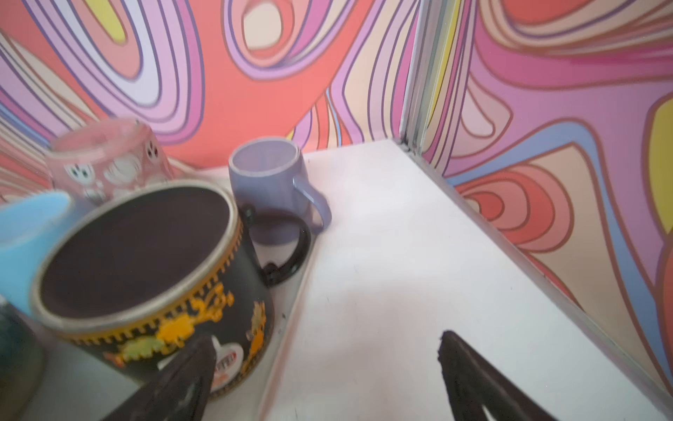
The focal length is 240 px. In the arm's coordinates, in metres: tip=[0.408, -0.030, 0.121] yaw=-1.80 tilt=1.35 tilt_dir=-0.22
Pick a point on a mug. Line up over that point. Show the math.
Mug: at (153, 276)
Going straight down, the gripper lands at: (329, 414)
Gap right in the picture ≈ -0.079 m
Gap up in the picture ≈ 0.028 m
Picture right, in the arm's axes = (cos(yaw), sin(yaw)) = (cos(-1.80), sin(-1.80)) = (-0.227, -0.974)
Picture up, in the arm's axes = (-sin(yaw), cos(yaw)) = (0.974, -0.227)
Move = gap right · picture right + gap up · picture up = -0.079 · (-0.227, -0.974) + 0.028 · (0.974, -0.227) = (0.045, 0.071) m
Target = tip + move = (0.408, -0.030) + (0.045, 0.071) = (0.453, 0.041) m
Length of the move = √(0.045² + 0.071²) = 0.084 m
Lined up before moving (within 0.02 m)? 0.084 ≥ 0.02, so no
